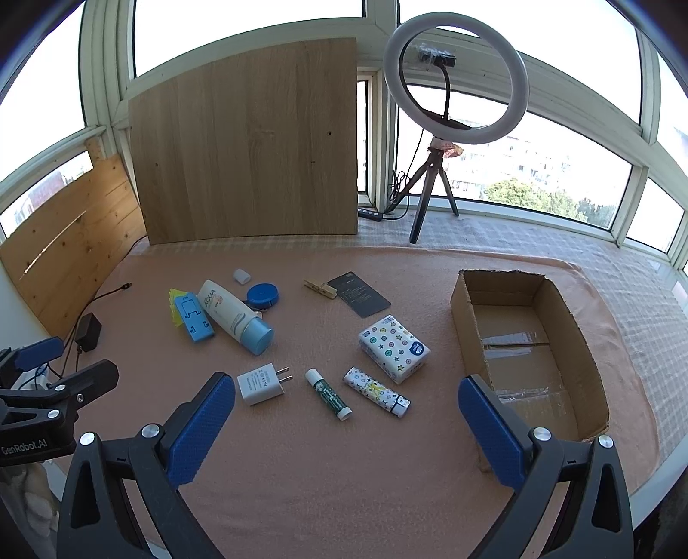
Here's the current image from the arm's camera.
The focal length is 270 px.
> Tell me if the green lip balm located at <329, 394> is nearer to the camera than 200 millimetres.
Nope
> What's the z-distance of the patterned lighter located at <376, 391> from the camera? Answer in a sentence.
In this image, the depth of the patterned lighter located at <376, 391> is roughly 283 millimetres.
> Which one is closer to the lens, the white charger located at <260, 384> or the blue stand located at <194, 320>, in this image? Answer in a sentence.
Comparing the white charger located at <260, 384> and the blue stand located at <194, 320>, the smaller distance from the camera belongs to the white charger.
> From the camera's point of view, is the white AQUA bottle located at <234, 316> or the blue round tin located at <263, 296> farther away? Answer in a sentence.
Of the pair the blue round tin located at <263, 296> and the white AQUA bottle located at <234, 316>, the one farther out is the blue round tin.
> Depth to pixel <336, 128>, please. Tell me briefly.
Pixel <336, 128> appears at a camera distance of 415 millimetres.
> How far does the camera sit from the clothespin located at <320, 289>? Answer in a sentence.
In this image, the depth of the clothespin located at <320, 289> is roughly 407 millimetres.
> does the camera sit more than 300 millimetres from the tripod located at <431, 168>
Yep
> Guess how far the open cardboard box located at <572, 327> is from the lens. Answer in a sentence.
The photo places the open cardboard box located at <572, 327> at a depth of 264 millimetres.
